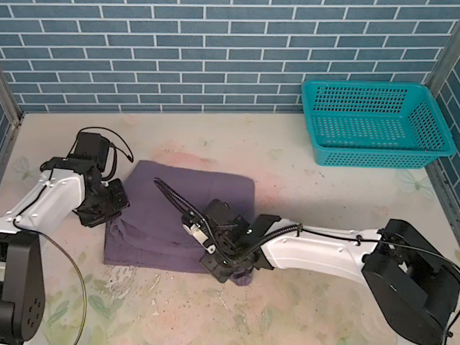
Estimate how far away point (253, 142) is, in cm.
117.5
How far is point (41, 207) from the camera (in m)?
0.563
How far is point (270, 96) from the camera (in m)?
1.229
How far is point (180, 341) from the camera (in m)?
0.837
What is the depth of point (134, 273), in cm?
92.8
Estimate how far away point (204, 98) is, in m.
1.232
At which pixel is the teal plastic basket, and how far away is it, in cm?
(371, 111), 122.8 cm
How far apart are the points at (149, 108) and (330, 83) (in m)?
0.524
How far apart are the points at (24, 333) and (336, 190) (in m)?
0.820
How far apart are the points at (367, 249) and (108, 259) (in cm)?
56.9
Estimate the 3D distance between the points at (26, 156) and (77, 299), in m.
0.441
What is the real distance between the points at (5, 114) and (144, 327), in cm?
74.9
